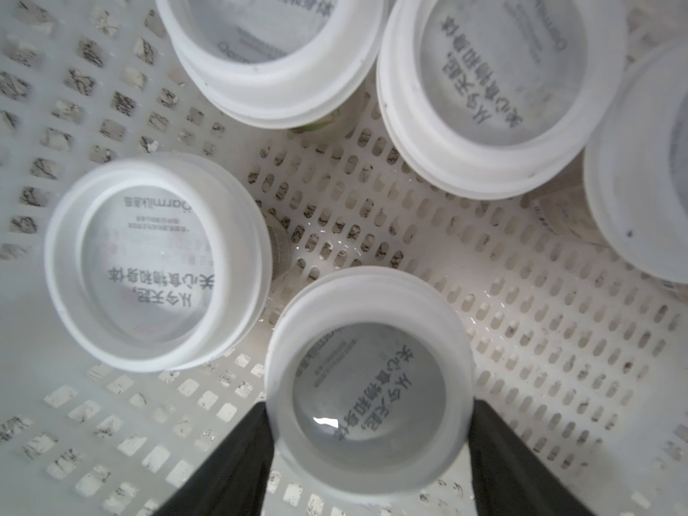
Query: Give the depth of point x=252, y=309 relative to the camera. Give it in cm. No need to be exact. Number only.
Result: 10
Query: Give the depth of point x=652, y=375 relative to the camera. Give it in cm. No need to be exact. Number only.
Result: 16
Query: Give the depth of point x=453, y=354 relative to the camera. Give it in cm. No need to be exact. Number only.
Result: 8
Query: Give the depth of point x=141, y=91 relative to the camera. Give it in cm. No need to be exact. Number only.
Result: 11
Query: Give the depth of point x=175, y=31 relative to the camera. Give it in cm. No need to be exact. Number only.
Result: 9
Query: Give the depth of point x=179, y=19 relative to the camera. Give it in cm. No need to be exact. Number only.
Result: 9
